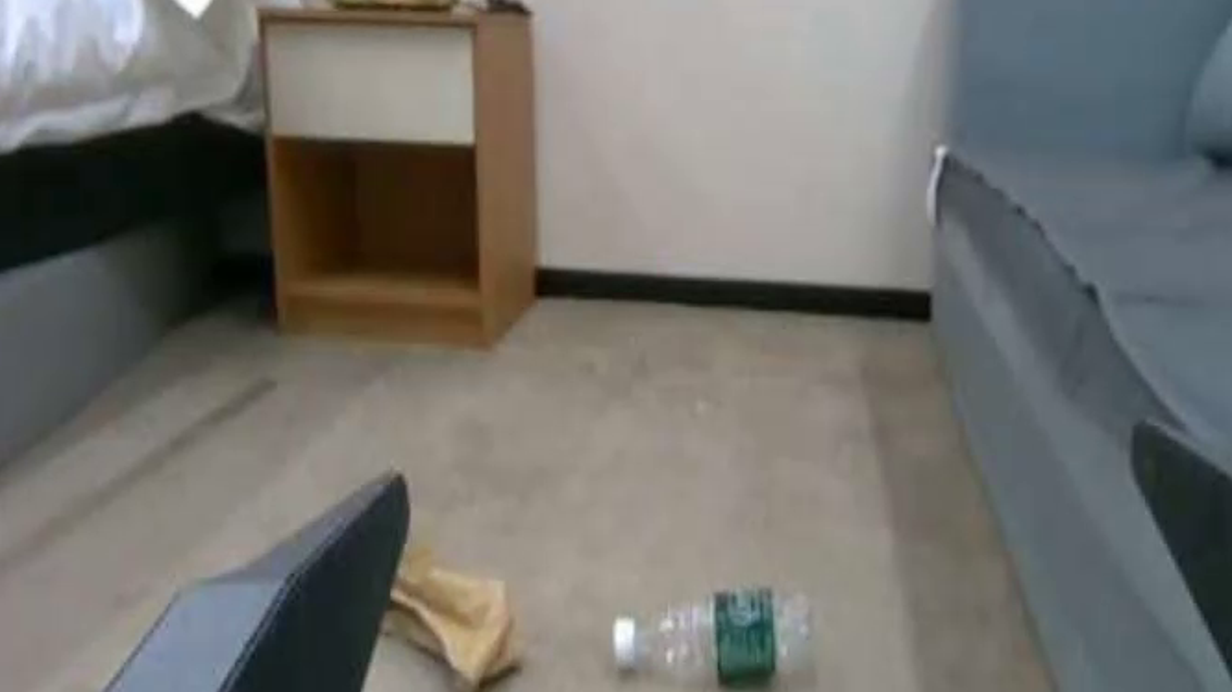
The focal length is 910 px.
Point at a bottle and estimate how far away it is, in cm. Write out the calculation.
Position in the image: (746, 637)
Endpoints: (613, 638), (811, 638)
Size in pixels = 811 - 613 = 198 px
Physical size: about 18.3 cm
Distance = focal length * physical size / size in pixels = 910 * 18.3 / 198 = 84.1 cm
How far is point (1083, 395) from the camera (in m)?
0.68
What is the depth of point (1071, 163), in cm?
125.9
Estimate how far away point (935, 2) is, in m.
1.75
